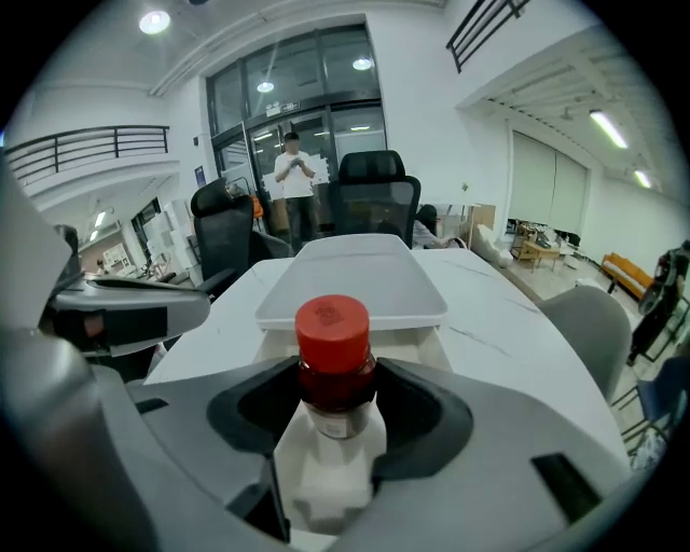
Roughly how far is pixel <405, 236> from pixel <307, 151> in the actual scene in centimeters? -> 268.8
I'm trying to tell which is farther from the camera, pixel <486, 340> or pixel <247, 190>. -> pixel <247, 190>
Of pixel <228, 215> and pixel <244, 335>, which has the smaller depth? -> pixel <244, 335>
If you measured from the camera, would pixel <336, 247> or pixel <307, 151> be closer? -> pixel <336, 247>
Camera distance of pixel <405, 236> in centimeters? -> 84.1
